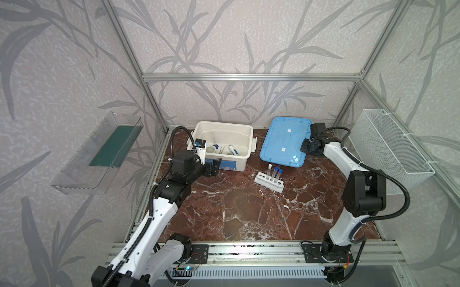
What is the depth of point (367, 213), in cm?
53.6
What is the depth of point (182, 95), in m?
1.084
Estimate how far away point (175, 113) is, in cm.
119.6
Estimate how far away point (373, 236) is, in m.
0.806
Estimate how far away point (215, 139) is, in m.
1.095
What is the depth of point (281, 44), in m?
0.867
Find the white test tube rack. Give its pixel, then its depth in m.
(277, 184), 0.924 m
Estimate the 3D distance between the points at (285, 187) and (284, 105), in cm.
53.1
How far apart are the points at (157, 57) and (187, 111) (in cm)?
36.2
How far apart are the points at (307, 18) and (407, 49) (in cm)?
43.3
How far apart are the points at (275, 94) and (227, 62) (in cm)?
34.8
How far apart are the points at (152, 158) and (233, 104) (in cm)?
62.7
